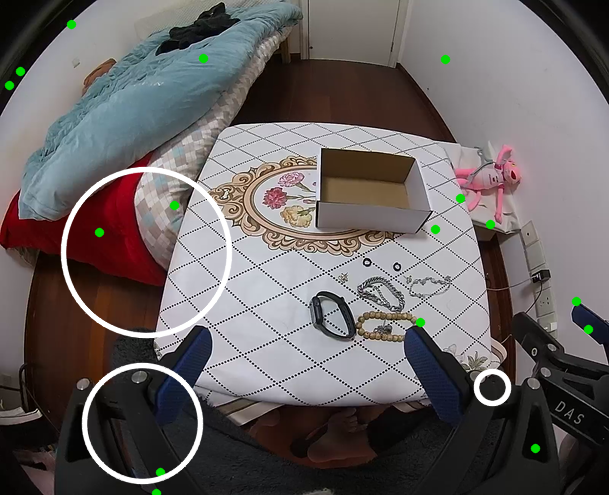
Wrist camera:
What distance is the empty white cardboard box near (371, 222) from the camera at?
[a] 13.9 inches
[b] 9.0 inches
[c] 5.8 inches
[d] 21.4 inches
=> a
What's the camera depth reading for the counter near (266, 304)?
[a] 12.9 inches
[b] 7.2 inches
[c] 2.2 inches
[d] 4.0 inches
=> a
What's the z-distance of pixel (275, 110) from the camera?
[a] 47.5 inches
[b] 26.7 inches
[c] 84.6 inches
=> a
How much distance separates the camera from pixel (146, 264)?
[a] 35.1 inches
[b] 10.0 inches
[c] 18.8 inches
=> c
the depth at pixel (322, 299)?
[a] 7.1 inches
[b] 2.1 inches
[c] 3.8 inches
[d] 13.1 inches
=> d
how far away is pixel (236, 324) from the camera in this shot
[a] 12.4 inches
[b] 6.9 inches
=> a
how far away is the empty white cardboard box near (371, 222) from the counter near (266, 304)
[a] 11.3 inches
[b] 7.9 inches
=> b
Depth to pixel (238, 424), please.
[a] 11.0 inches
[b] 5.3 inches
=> a
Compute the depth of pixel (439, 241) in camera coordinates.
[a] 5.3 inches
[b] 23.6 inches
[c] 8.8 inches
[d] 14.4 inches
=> d
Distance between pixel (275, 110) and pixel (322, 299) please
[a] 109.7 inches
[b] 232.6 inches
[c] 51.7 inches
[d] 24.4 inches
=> c
